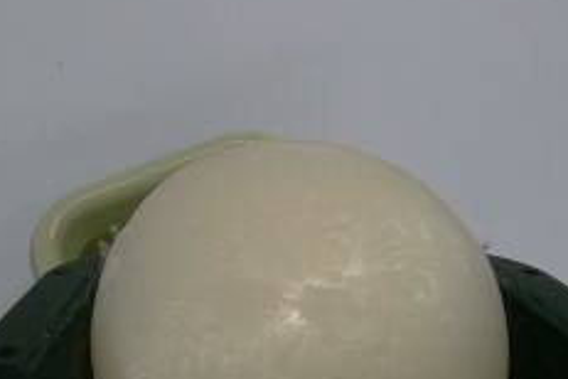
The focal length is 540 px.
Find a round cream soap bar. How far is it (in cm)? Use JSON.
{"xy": [301, 343], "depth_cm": 6.5}
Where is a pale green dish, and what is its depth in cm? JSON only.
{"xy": [82, 220], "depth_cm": 15.2}
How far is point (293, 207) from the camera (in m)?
0.073
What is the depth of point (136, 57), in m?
0.220
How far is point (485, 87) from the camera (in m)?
0.220
